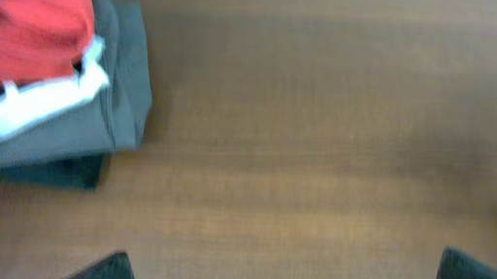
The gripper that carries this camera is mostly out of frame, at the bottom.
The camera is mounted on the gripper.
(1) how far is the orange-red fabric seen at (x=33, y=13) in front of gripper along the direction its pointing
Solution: 8.5 in
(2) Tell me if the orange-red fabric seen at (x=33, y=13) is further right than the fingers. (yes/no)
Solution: No
